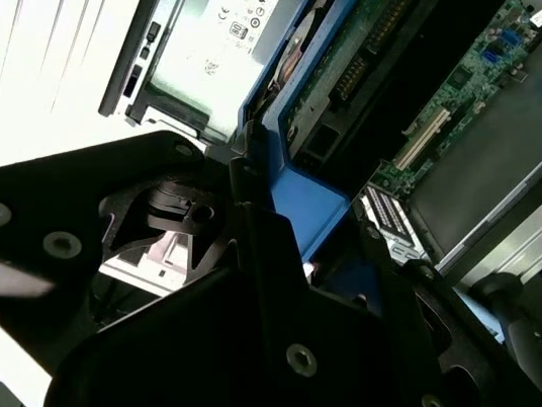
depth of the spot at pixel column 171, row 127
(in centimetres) 30.6 cm
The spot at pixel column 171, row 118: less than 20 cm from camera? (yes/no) no
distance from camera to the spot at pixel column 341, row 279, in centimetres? 12.0 cm
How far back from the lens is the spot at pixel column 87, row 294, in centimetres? 7.0 cm
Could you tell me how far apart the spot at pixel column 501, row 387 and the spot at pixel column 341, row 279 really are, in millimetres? 46 mm
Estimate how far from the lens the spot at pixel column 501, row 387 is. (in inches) 3.7 in
